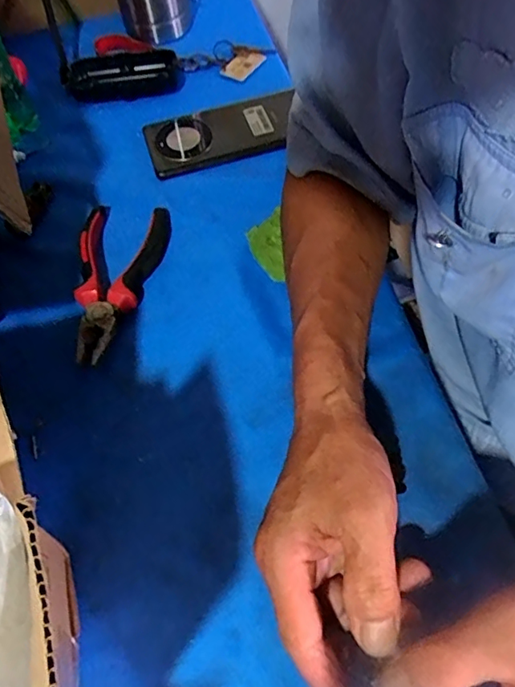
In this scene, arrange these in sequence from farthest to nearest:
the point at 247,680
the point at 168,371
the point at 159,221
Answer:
the point at 159,221
the point at 168,371
the point at 247,680

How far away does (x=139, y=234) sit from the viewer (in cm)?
44.5

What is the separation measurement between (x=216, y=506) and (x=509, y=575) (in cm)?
18.3

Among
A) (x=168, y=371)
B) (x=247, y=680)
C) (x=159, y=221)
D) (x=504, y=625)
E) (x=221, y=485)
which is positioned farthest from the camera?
(x=159, y=221)

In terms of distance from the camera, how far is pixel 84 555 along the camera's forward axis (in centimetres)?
32.4

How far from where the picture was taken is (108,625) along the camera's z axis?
0.30 metres

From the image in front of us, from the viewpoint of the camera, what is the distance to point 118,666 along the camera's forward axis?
293 millimetres

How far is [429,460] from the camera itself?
337 millimetres

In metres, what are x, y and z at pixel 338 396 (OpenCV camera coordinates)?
(0.045, 0.030, 0.285)

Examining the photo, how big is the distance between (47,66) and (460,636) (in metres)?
0.61

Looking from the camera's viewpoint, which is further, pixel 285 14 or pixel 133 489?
pixel 285 14

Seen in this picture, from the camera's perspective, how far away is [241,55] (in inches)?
21.84

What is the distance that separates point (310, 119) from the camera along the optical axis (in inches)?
13.45

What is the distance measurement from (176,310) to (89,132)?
0.767 feet

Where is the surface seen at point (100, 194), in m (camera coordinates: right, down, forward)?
(-0.144, -0.136, 0.469)

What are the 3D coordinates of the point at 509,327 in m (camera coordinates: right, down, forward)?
(0.150, -0.009, 0.304)

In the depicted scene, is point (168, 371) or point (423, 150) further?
point (168, 371)

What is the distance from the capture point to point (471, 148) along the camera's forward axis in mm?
269

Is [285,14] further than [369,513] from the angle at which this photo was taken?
Yes

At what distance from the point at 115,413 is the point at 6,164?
1.334 feet

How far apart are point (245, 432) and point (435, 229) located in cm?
18.0

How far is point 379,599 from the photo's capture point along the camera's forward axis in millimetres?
239

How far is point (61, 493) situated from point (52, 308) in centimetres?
15.1
